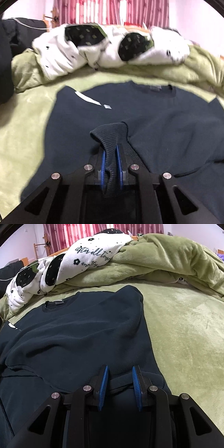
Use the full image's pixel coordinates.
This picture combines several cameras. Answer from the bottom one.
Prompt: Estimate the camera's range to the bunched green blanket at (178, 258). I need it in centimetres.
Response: Relative to the camera, the bunched green blanket at (178, 258) sits at a depth of 25.3 centimetres.

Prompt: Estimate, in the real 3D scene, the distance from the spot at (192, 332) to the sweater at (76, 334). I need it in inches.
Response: The vector from the spot at (192, 332) to the sweater at (76, 334) has a length of 9.6 inches.

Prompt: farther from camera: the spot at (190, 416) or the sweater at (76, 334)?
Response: Out of the spot at (190, 416) and the sweater at (76, 334), the one further from the camera is the sweater at (76, 334).

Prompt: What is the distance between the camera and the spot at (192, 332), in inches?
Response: From the viewpoint of this photo, the spot at (192, 332) is 7.2 inches away.

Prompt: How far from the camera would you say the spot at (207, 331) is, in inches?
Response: The spot at (207, 331) has a depth from the camera of 7.0 inches.

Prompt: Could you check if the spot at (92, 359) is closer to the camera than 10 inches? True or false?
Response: true

